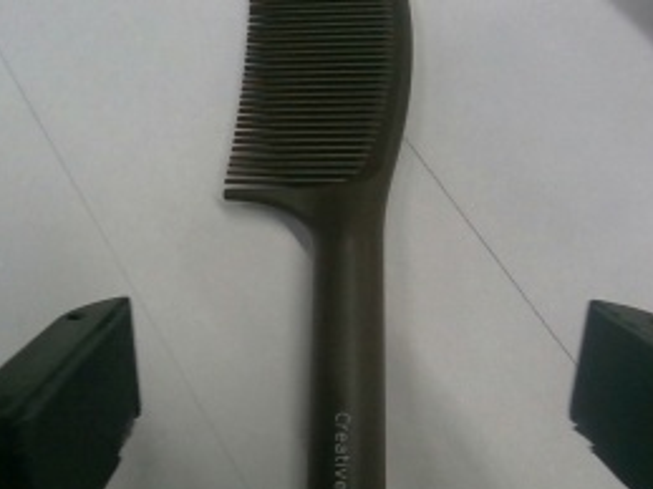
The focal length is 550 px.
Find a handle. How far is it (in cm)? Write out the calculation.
Location: (346, 434)
Opposite edges: (311, 412), (384, 412)
Apparent size = 384 - 311 = 73 px
Actual size ~ 1.8 cm
Depth = focal length * actual size / apparent size = 550 * 1.8 / 73 = 13.6 cm
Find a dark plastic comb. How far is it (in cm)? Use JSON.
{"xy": [329, 54], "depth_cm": 16.9}
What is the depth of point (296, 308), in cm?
15.4
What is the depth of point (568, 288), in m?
0.155
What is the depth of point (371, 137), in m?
0.159
